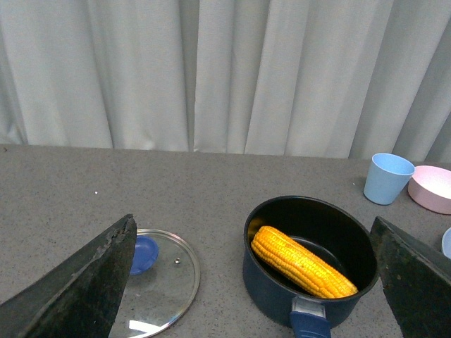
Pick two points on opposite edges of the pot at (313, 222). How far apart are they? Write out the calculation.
Physical size ≈ 16.3 cm
Edge pixels: (248, 215), (355, 304)
Size in pixels = sqrt((355 - 248)^2 + (304 - 215)^2) = 139 px
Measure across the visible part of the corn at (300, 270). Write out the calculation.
Physical size ≈ 4.4 cm
Edge pixels: (293, 281), (313, 253)
Size in pixels = sqrt((313 - 293)^2 + (281 - 253)^2) = 34 px
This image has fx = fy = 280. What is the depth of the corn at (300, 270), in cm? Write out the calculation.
Depth = focal length * physical size / size in pixels = 280 * 4.4 / 34 = 36.2 cm
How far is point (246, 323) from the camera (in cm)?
35.0
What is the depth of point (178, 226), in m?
0.481
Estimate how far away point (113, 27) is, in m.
0.537
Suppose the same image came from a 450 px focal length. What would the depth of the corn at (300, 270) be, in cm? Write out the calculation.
Depth = focal length * physical size / size in pixels = 450 * 4.4 / 34 = 58.2 cm
